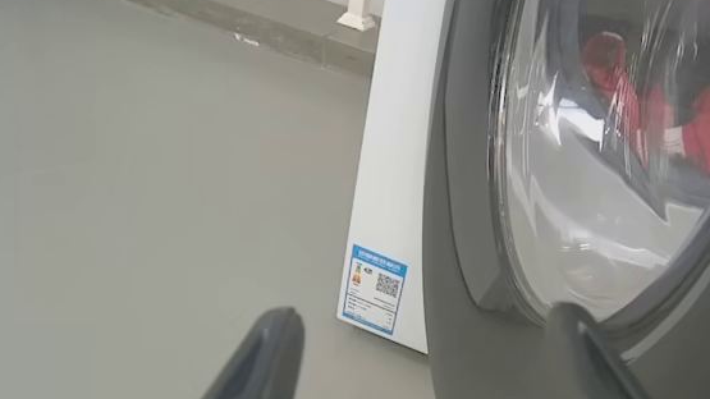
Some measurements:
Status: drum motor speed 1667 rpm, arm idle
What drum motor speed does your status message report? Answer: The status message reports a drum motor speed of 1667 rpm.
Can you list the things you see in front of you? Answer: I can see a front-loading washing machine with red items behind its door, a blue and white label with a QR code, a grey floor, a raised ledge and my gripper fingers.
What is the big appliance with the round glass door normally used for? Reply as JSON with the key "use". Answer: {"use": "washing clothes"}
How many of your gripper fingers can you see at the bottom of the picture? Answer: Two gripper fingers.
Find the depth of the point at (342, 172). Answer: 1098 millimeters
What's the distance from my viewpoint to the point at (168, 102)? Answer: 1225 millimeters
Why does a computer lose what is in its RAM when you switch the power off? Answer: Ordinary RAM is volatile, so it needs constant power to hold its data.
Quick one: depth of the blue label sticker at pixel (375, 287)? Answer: 709 millimeters
